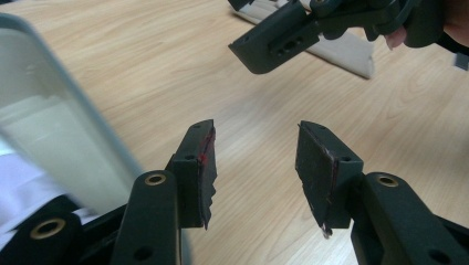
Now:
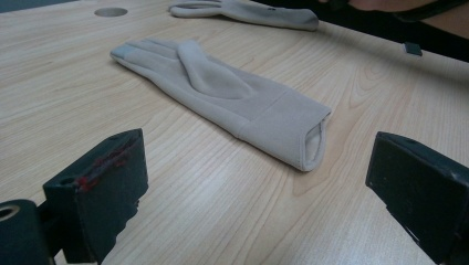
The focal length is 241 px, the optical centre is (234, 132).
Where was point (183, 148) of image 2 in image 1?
[265, 134]
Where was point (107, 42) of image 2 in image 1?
[198, 24]
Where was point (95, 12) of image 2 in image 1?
out of view
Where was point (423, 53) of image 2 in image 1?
[467, 67]
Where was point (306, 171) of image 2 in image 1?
hidden
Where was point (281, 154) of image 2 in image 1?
hidden
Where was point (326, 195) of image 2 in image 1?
hidden
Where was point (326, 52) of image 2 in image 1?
[380, 57]
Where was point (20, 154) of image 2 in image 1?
[165, 123]
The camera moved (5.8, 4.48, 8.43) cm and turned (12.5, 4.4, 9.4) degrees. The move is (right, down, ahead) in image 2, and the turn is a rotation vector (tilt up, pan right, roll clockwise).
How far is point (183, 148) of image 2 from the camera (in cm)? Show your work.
Same point in image 1: (265, 134)
Lens distortion: small
Corrected for the turn = (265, 134) rotated by (-12.5, -4.4, -9.4) degrees = (251, 183)
Disparity in x = 251 - 183 = 68 px
Pixels from centre = 251 - 234 = 17 px
Depth = (focal length · move right - pixels from centre · move ahead) / disparity = (241 · 5.8 - 17 · 8.43) / 68 = (1397.8 - 143.31) / 68 = 1254.49 / 68 = 18.4 cm
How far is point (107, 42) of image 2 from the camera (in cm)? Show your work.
Same point in image 1: (198, 24)
Lens distortion: small
Corrected for the turn = (198, 24) rotated by (-12.5, -4.4, -9.4) degrees = (170, 89)
Disparity in x = 170 - 107 = 63 px
Pixels from centre = 170 - 234 = -64 px
Depth = (focal length · move right - pixels from centre · move ahead) / disparity = (241 · 5.8 - (-64) · 8.43) / 63 = (1397.8 - (-539.52)) / 63 = 1937.32 / 63 = 30.8 cm
